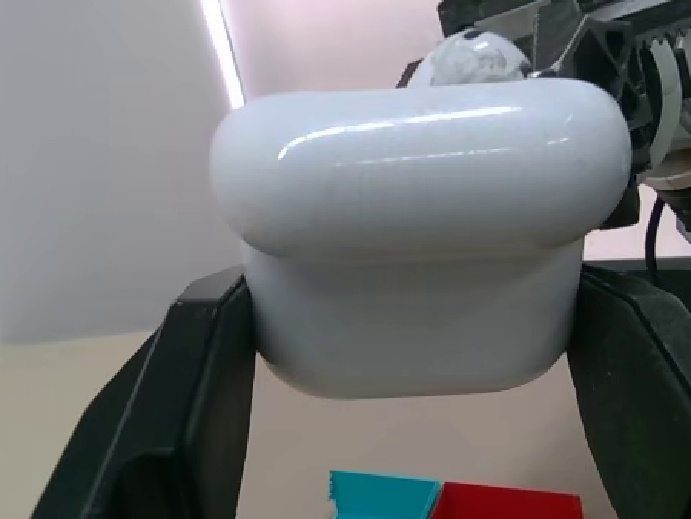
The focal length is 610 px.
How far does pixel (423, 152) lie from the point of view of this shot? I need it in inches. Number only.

2.8

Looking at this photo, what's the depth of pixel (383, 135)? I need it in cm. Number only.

7.2

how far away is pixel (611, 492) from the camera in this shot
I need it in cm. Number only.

7.9

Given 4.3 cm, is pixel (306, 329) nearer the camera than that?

no

